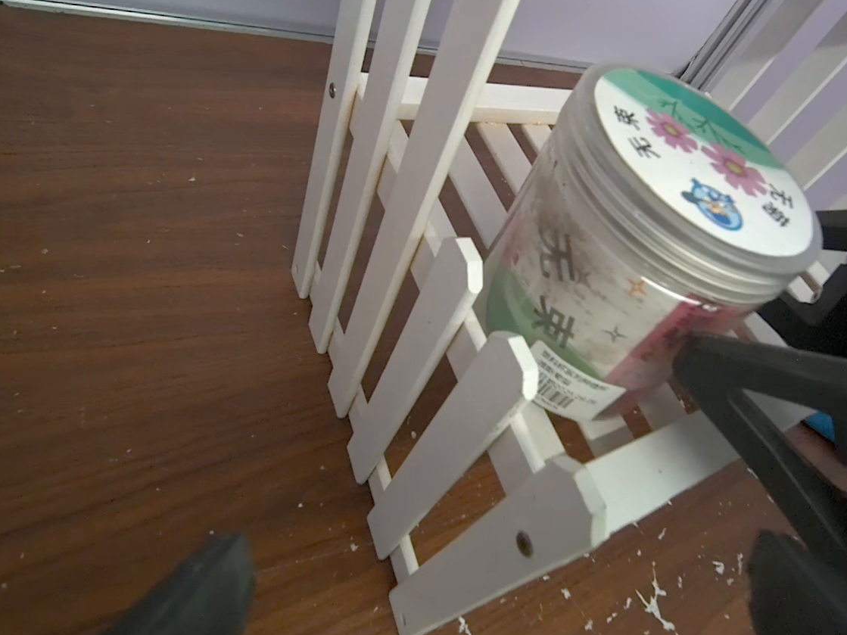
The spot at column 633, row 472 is 0.143 m above the tabletop.
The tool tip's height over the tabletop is 0.183 m.
